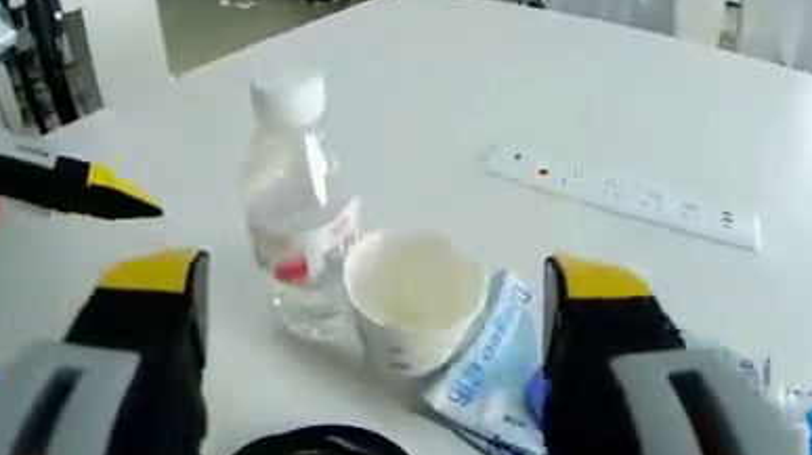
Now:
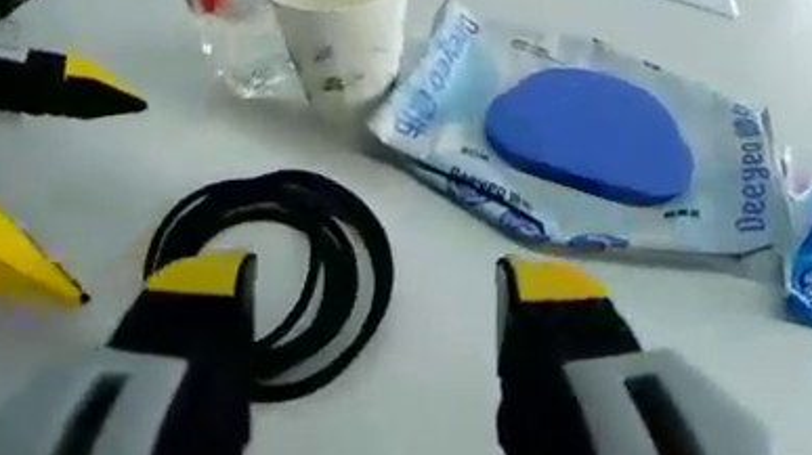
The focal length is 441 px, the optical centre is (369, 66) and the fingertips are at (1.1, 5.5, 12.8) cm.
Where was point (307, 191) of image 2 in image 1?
[362, 446]
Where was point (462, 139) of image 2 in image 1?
[505, 407]
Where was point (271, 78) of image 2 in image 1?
[328, 323]
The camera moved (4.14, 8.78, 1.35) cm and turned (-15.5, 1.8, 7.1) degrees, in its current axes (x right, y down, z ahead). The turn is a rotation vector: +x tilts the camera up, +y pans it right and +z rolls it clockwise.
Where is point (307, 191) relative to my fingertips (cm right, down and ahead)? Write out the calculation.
Same point in image 1: (362, 446)
Lens distortion: too large to triangulate
Depth by eye ≈ 19.8 cm
Right of the camera ≈ -2.9 cm
Down from the camera ≈ 5.8 cm
Offset = (right, down, depth) - fingertips = (-2.9, 5.8, 19.8) - (1.1, 5.5, 12.8) = (-4.0, 0.3, 7.0) cm
Between the fingers? no
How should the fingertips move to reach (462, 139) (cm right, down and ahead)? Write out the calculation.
Same point in image 1: (505, 407)
Lens distortion: too large to triangulate
Depth by eye ≈ 21.2 cm
Right of the camera ≈ 4.6 cm
Down from the camera ≈ 3.6 cm
Offset = (right, down, depth) - fingertips = (4.6, 3.6, 21.2) - (1.1, 5.5, 12.8) = (3.5, -1.9, 8.4) cm
Between the fingers? no
